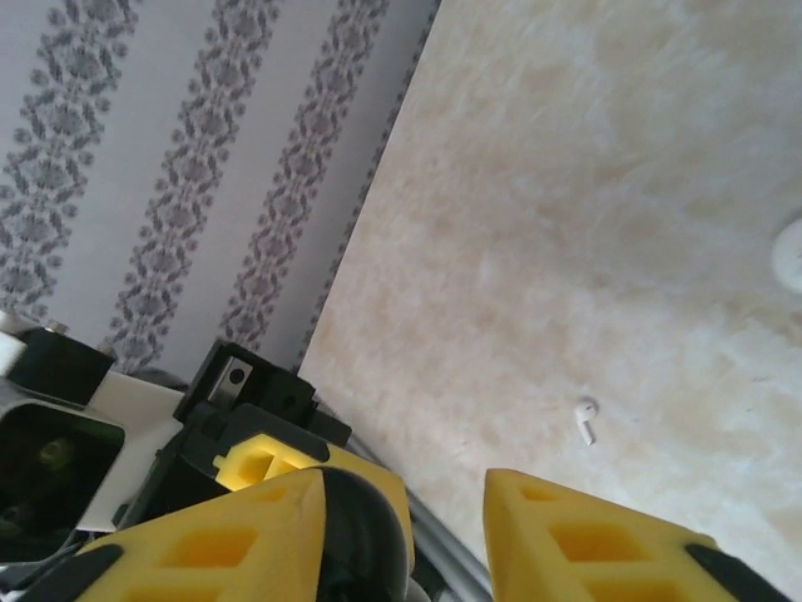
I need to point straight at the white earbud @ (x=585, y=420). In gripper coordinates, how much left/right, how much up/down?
It's 14.5 cm to the right and 17.5 cm down in the gripper's frame.

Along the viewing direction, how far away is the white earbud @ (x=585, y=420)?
About 38.4 cm from the camera.

